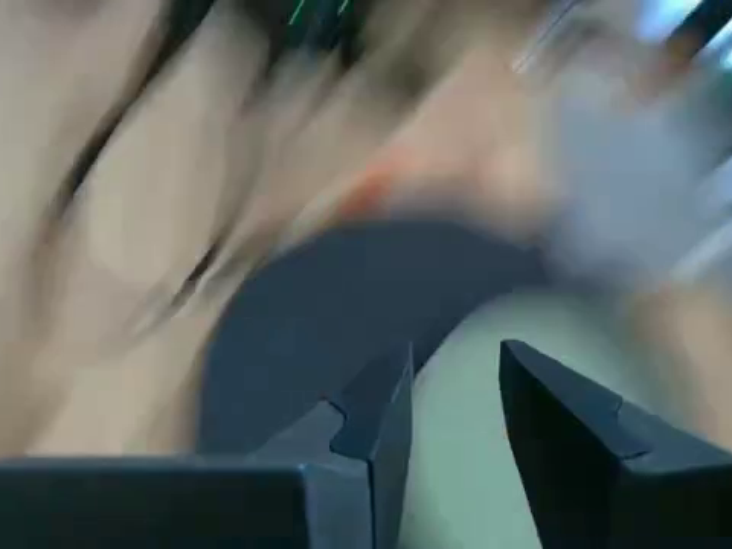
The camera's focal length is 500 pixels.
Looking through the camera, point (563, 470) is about 7 centimeters away.
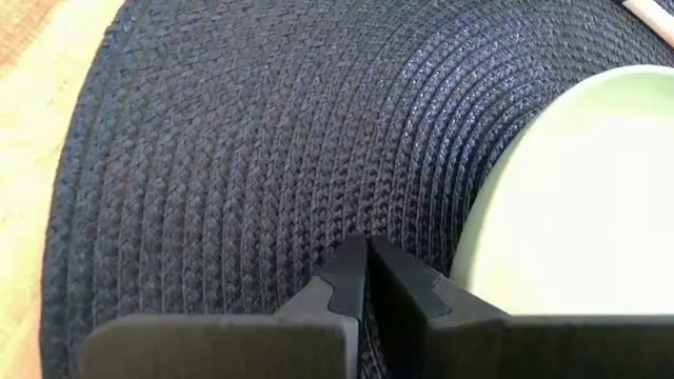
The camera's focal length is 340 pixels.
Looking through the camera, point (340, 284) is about 7 centimeters away.
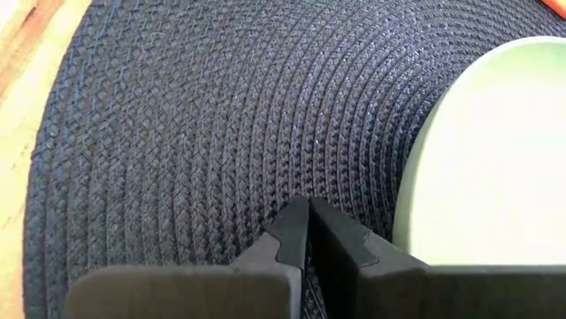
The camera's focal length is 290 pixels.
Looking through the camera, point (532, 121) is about 14 centimeters away.
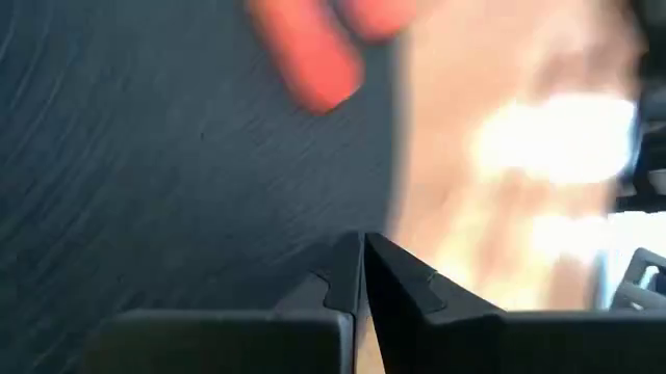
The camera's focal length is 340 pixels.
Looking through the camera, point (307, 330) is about 3 centimeters away.
